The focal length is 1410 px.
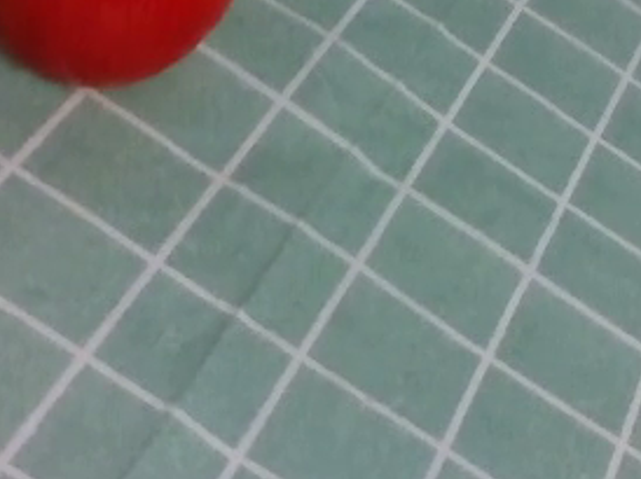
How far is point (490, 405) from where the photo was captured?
41.1cm

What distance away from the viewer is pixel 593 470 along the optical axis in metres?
0.413

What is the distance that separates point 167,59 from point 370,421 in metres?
0.117

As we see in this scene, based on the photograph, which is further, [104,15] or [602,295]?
[602,295]

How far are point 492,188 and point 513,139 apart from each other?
0.088ft

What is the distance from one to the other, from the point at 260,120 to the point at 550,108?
0.389 ft

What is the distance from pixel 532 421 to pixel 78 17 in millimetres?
174

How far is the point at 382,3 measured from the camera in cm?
49.4

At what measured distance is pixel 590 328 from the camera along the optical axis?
1.464ft

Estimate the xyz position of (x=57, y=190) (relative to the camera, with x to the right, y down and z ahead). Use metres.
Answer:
(-0.073, -0.014, 0.391)

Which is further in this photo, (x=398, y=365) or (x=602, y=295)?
(x=602, y=295)

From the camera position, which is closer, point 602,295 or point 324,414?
point 324,414

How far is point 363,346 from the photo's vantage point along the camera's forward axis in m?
0.404

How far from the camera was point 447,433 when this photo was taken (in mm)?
398

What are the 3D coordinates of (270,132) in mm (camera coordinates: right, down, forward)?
(-16, -33, 437)

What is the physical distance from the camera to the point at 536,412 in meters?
0.417

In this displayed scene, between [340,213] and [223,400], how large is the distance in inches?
3.24

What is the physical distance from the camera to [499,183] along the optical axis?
46.7 centimetres

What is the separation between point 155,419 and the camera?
36.2cm

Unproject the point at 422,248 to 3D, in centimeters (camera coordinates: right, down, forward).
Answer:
(3.1, 0.3, 43.6)

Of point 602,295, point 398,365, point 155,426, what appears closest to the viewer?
point 155,426

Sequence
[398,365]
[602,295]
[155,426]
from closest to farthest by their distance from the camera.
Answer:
1. [155,426]
2. [398,365]
3. [602,295]

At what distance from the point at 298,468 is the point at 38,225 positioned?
0.096 metres
